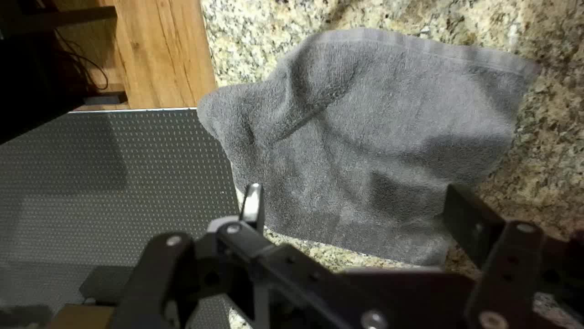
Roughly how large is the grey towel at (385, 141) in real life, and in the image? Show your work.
Physical span ≈ 36.1 cm
Edge pixels: (199, 102), (494, 165)
Span in the image = √((494 - 199)² + (165 - 102)²) = 302 px
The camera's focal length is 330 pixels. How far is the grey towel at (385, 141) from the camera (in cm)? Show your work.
Depth = focal length × physical span / span in the image = 330 × 36.1 / 302 = 39.4 cm
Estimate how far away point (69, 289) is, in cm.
203.2
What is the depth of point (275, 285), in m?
0.09
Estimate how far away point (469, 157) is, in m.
0.39
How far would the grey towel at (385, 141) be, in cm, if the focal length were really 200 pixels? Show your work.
Depth = focal length × physical span / span in the image = 200 × 36.1 / 302 = 23.9 cm
